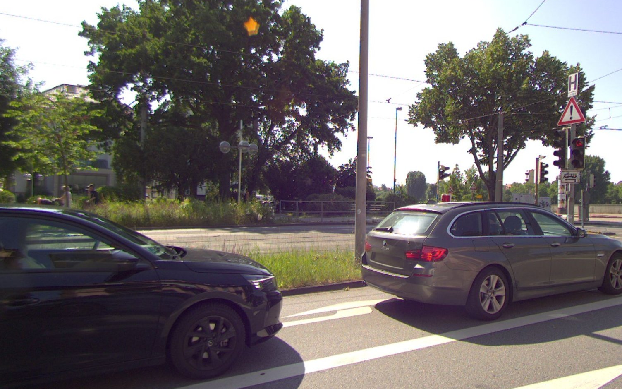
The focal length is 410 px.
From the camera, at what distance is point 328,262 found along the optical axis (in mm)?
7580

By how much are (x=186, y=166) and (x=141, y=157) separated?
10.5 feet

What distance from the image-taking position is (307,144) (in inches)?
1785

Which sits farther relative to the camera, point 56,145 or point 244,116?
point 244,116

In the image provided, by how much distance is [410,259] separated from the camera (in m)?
4.87

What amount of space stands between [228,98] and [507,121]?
72.5 ft

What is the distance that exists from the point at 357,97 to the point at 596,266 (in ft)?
16.4

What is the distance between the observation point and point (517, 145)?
31316 millimetres

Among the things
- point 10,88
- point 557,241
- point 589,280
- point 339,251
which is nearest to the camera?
point 557,241

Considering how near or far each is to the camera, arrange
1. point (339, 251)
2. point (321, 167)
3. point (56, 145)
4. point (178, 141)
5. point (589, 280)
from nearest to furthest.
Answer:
point (589, 280) < point (339, 251) < point (56, 145) < point (178, 141) < point (321, 167)

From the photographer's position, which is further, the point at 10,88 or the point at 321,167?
the point at 10,88

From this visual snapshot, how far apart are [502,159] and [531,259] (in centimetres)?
3045

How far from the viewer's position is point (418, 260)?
190 inches

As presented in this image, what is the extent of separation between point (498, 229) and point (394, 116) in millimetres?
43569

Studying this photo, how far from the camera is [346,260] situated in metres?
8.00

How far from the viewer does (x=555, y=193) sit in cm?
4900

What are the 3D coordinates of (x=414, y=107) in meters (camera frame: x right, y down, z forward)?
(8.14, -6.53, 31.31)

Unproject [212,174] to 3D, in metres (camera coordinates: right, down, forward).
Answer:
(-6.12, -1.23, 26.21)

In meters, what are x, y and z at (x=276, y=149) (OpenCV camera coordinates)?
(-3.63, -4.63, 44.19)

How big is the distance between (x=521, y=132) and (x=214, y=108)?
2381 centimetres

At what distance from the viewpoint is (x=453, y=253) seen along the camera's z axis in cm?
477

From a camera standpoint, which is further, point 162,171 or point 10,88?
point 10,88

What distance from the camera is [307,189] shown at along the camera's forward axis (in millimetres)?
32666
